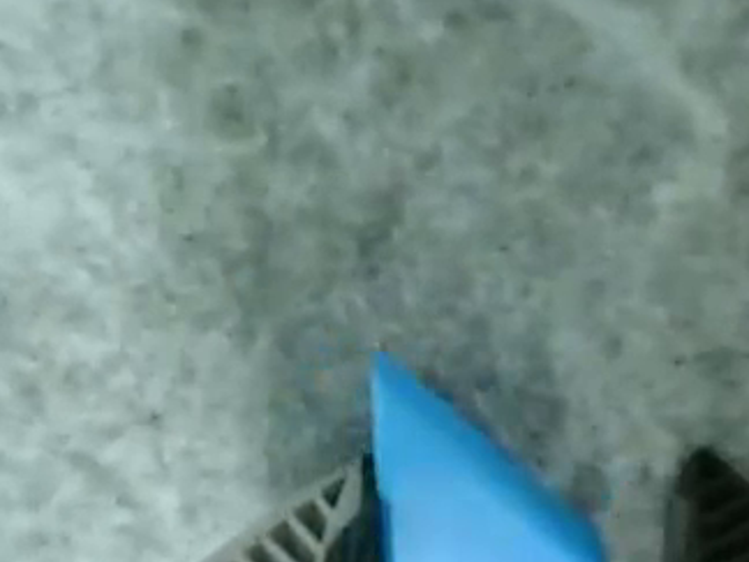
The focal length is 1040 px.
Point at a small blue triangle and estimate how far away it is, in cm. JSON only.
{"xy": [458, 549], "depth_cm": 11.4}
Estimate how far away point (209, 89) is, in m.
0.101
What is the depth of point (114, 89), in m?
0.101
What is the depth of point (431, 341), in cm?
11.3
